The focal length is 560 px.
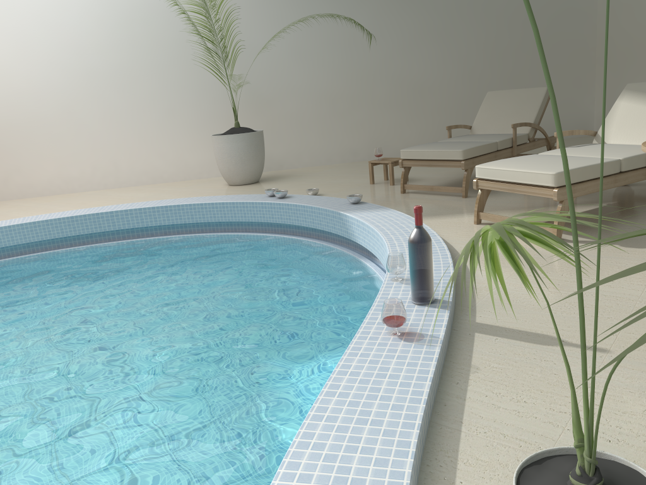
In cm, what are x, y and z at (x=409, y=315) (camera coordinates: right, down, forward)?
(37, 31, 237)

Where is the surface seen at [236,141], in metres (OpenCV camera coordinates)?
(-1.05, -1.22, 6.80)

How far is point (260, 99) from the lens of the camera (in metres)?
7.90

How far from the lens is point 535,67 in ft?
27.1

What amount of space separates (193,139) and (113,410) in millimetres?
5917

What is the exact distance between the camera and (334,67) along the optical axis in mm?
7917

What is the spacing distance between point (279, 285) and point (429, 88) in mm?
5249

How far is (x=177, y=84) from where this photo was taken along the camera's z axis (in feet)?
25.3

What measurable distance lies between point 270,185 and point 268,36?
2313mm

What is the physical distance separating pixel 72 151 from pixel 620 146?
6.77 metres

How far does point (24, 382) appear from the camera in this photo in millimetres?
2865

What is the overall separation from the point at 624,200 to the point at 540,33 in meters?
4.75

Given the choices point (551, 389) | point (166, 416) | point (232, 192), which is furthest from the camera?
point (232, 192)

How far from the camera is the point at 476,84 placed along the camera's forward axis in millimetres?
8216

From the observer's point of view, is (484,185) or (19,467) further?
(484,185)

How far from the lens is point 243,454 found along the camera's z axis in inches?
82.9

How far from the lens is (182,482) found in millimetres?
1979

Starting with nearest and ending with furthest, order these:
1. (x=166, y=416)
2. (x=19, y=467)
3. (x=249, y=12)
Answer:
(x=19, y=467) → (x=166, y=416) → (x=249, y=12)

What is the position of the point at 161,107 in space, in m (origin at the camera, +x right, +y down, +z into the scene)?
(-2.25, -1.88, 7.76)

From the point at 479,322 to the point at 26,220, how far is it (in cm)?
489

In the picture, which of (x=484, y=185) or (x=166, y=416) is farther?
(x=484, y=185)

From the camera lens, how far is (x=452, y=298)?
251cm

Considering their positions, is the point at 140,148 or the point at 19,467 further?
the point at 140,148
